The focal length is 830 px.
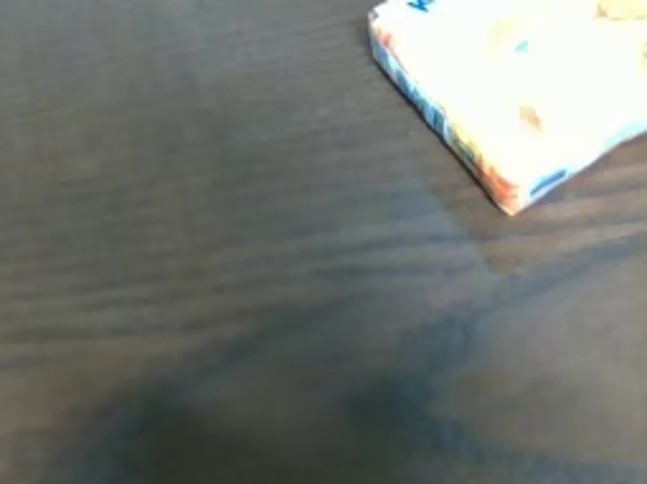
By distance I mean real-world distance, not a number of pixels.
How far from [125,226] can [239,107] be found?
5.5cm

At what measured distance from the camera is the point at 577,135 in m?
0.24

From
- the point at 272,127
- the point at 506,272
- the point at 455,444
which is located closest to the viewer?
the point at 455,444

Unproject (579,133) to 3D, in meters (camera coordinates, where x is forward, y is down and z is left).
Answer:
(0.238, -0.029, -0.069)

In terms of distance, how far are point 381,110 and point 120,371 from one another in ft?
0.39

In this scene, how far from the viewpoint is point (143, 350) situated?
0.24 meters

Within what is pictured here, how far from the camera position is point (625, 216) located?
0.830ft

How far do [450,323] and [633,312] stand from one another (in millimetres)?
50

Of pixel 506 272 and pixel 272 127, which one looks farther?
pixel 272 127

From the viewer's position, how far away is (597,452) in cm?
22.4

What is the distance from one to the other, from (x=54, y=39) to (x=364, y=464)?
18.6 centimetres

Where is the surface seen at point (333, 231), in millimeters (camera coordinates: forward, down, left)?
(256, -3, -2)

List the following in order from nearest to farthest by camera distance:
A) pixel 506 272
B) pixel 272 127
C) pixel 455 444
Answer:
pixel 455 444 → pixel 506 272 → pixel 272 127

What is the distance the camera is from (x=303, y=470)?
0.23 m

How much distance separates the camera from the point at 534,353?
0.24m

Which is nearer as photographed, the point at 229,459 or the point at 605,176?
the point at 229,459

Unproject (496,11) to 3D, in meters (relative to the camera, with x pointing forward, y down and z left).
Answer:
(0.253, -0.067, -0.049)

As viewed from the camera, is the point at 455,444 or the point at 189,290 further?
the point at 189,290

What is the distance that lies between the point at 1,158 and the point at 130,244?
0.06 metres

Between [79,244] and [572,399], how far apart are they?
15.4 cm

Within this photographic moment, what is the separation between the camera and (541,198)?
0.26 m

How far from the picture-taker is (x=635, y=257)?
24.7cm

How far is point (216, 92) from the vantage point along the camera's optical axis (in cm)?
28.0
